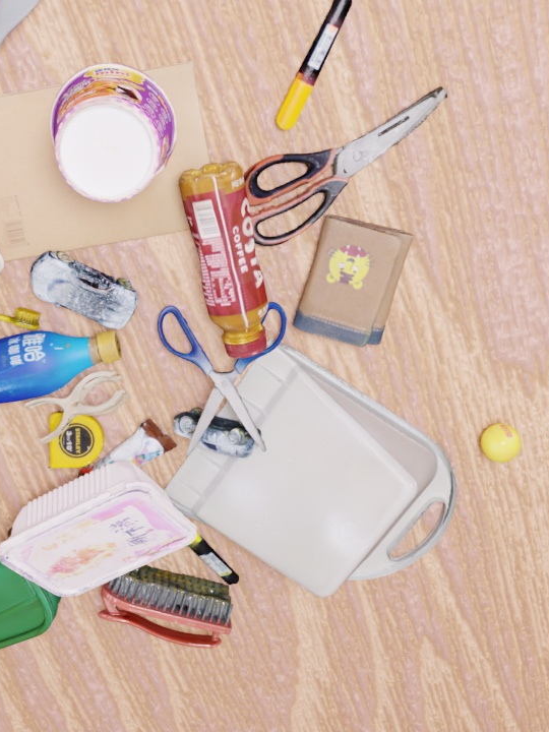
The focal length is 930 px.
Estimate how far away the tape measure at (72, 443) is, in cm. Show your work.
Edge pixels: (58, 411), (58, 468)
Real size ≈ 5.9 cm
Apparent size = 468 - 411 = 57 px
Distance = focal length · real size / apparent size = 930 · 5.9 / 57 = 96.3 cm
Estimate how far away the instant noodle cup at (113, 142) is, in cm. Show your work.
Edge pixels: (113, 63), (113, 203)
Real size ≈ 11.7 cm
Apparent size = 203 - 63 = 140 px
Distance = focal length · real size / apparent size = 930 · 11.7 / 140 = 77.7 cm
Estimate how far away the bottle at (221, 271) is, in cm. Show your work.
Edge pixels: (207, 164), (246, 356)
Real size ≈ 17.8 cm
Apparent size = √((246 - 207)² + (356 - 164)²) = 196 px
Distance = focal length · real size / apparent size = 930 · 17.8 / 196 = 84.5 cm
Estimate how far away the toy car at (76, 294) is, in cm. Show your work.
Edge pixels: (31, 266), (135, 311)
Real size ≈ 10.7 cm
Apparent size = √((135 - 31)² + (311 - 266)²) = 113 px
Distance = focal length · real size / apparent size = 930 · 10.7 / 113 = 88.1 cm
